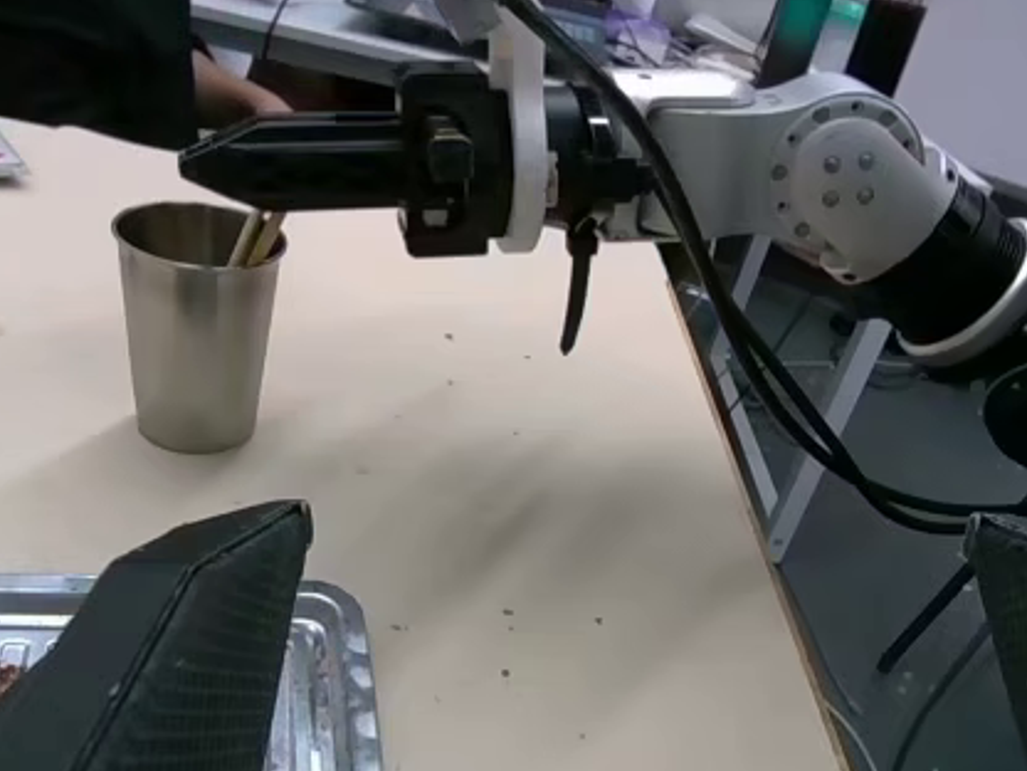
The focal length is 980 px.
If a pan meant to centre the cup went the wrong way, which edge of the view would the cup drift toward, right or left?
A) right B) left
B
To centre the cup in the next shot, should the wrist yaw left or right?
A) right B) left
B
